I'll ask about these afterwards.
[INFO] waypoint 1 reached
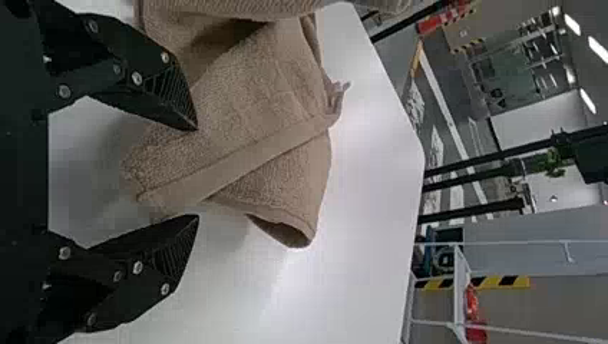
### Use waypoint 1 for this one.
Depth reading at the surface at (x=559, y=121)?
236.9 inches

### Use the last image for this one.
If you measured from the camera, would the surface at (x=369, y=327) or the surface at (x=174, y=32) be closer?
the surface at (x=174, y=32)

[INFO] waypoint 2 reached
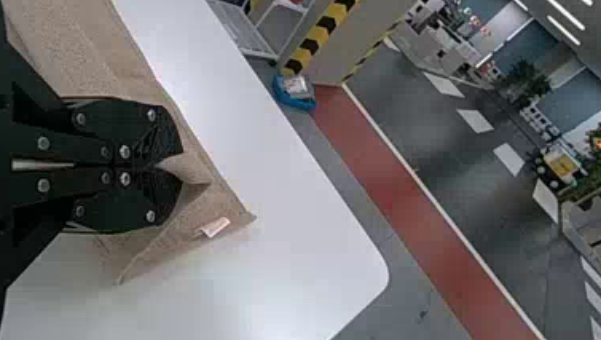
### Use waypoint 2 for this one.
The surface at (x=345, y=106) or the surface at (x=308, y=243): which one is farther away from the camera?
the surface at (x=345, y=106)

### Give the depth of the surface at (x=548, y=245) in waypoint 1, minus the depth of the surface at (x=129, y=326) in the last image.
69.2 inches

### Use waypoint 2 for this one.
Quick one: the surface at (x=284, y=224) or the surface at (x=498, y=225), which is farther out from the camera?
the surface at (x=498, y=225)

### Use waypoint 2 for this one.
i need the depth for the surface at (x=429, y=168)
130.7 inches

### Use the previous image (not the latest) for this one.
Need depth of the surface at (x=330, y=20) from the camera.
19.4 inches

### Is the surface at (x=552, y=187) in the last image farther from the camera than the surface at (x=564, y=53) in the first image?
yes

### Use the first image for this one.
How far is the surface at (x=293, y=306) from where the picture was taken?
10.7 inches

